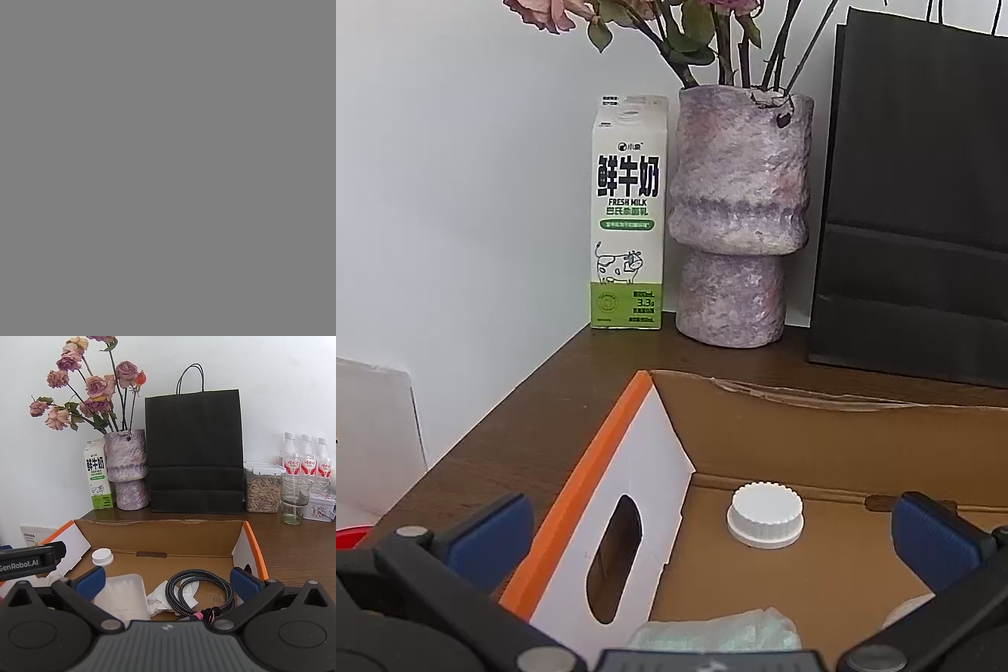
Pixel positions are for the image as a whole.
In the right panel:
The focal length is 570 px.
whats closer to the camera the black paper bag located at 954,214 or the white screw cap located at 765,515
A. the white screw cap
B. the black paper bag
A
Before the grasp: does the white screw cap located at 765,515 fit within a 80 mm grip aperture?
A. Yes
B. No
A
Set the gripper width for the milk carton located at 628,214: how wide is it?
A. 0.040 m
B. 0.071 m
B
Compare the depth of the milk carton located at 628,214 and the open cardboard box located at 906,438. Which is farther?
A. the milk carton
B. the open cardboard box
A
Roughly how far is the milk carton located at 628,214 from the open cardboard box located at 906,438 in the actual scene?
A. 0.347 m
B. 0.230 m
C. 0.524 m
A
